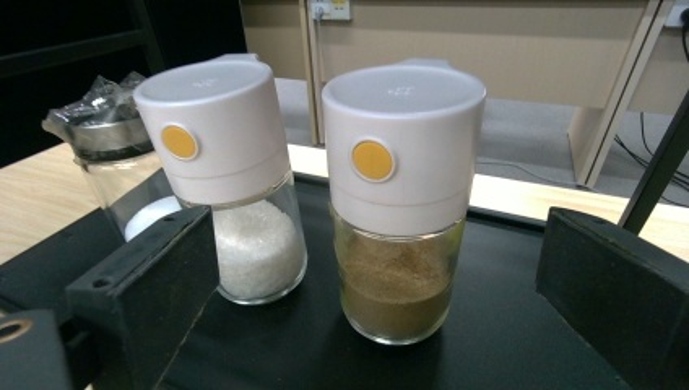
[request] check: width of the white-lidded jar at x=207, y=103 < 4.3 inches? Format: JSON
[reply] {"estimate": true}
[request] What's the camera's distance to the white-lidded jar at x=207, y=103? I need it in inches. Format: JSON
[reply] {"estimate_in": 5}
